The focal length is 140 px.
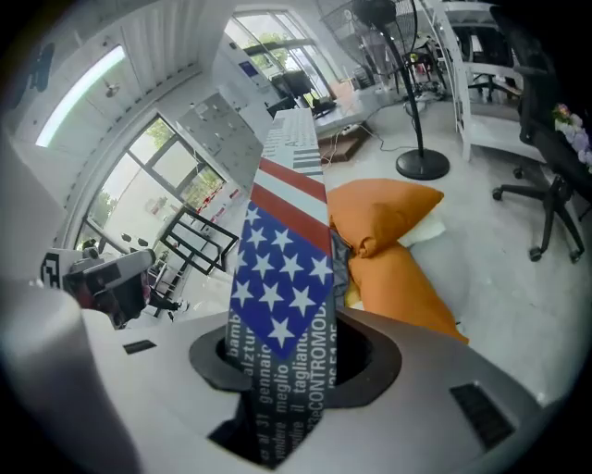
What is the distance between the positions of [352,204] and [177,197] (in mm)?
3366

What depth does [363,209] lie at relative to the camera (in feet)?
1.34

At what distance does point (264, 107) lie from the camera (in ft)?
6.97

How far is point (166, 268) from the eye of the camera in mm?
2226

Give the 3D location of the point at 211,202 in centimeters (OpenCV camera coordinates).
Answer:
(-149.9, -60.1, 226.6)

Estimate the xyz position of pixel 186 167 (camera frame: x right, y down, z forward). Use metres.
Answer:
(-2.291, -1.450, 2.346)

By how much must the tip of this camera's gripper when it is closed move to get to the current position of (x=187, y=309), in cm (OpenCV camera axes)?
(-147.4, 96.6, 140.9)

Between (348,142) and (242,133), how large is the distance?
1.92 m

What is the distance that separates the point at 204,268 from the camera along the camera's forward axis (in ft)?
6.02

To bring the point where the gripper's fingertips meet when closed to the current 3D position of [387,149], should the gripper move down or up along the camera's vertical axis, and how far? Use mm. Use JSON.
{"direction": "up", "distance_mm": 884}

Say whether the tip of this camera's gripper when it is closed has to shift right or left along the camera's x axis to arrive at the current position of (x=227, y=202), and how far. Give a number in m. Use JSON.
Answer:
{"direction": "left", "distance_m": 1.281}

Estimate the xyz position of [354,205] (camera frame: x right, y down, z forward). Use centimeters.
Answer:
(20.3, -10.1, 45.0)

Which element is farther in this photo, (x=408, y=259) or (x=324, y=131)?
(x=324, y=131)

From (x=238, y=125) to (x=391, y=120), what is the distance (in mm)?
2410

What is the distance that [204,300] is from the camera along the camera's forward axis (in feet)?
4.50

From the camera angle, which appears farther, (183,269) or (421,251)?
(183,269)

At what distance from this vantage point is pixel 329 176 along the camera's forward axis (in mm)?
1336

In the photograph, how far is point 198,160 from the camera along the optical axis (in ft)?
8.03

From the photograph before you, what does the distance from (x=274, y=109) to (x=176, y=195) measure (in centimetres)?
277.8

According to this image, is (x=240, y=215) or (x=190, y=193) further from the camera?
(x=190, y=193)

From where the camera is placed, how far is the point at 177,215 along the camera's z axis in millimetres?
1099

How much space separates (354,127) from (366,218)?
153.6 centimetres

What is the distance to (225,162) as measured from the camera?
2157mm

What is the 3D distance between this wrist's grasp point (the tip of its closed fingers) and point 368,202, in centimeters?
43.3

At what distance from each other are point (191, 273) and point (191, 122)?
2.57 m

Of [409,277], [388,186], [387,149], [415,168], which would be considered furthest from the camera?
[387,149]

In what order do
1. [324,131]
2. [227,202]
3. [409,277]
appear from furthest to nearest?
[227,202] > [324,131] > [409,277]
